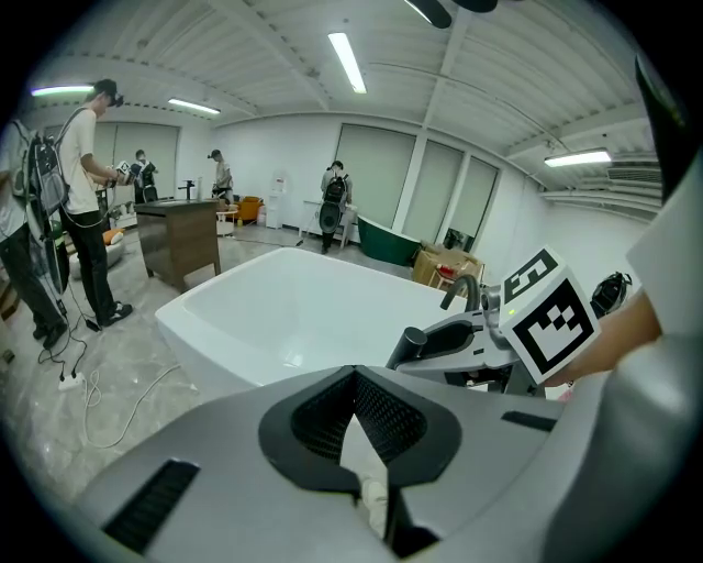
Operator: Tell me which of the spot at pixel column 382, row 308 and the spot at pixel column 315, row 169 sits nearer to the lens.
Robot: The spot at pixel column 382, row 308 is the nearer one.
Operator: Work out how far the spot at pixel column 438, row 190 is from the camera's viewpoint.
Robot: I'd say 2.91 m.
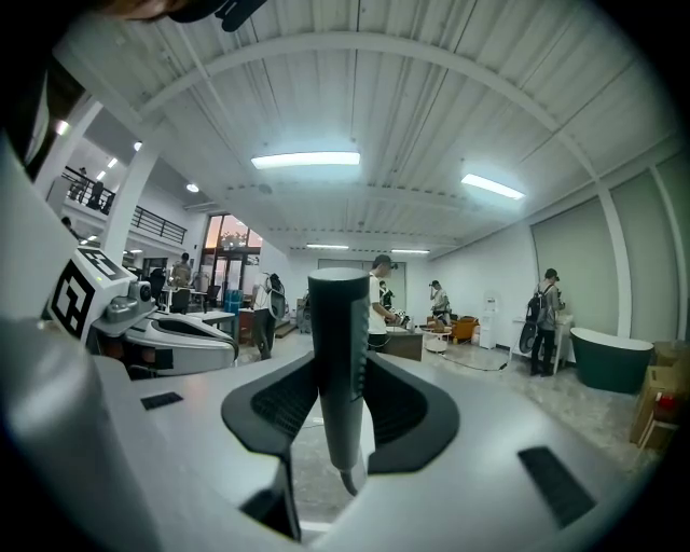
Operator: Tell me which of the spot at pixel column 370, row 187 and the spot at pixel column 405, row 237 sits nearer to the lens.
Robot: The spot at pixel column 370, row 187 is the nearer one.
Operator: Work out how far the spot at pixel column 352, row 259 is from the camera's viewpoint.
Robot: I'd say 6.06 m.
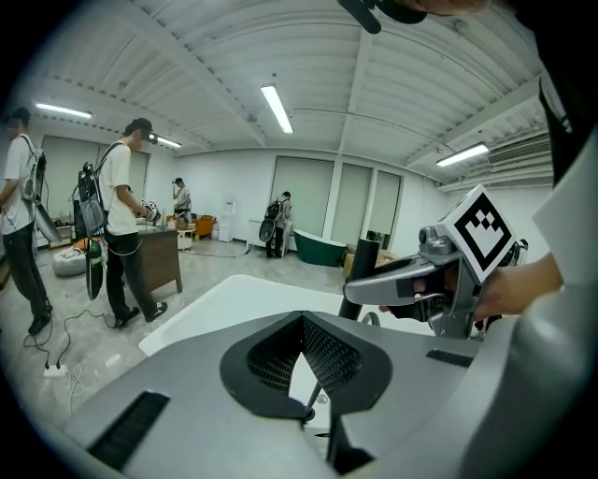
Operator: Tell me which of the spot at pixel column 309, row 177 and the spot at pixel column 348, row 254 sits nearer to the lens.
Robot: The spot at pixel column 348, row 254 is the nearer one.
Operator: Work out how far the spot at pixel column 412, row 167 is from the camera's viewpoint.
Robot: I'd say 2.79 m.
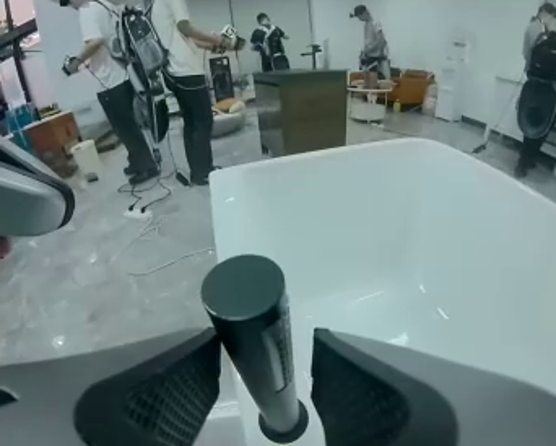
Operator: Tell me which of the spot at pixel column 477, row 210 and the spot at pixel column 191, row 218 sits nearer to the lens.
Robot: The spot at pixel column 477, row 210 is the nearer one.
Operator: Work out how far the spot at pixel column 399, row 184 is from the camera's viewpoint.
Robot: I'd say 0.75 m.
